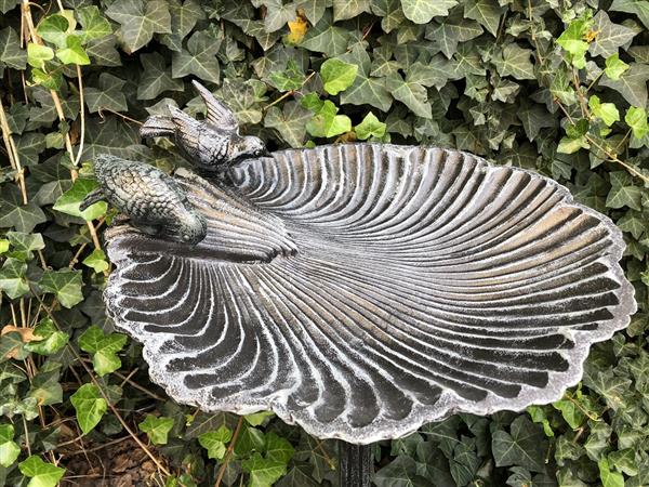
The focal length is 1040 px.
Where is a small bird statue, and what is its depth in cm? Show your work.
Pixel: (206, 135)
Endpoints: (148, 118), (267, 154)
Span in pixels = sqrt((267 - 148)**2 + (154 - 118)**2) = 124 px
Physical span ~ 11.5 cm
Distance from the camera = focal length * physical span / span in pixels = 1040 * 11.5 / 124 = 96.5 cm
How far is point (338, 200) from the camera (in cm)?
106.5
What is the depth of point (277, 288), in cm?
87.4
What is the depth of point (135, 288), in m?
0.855
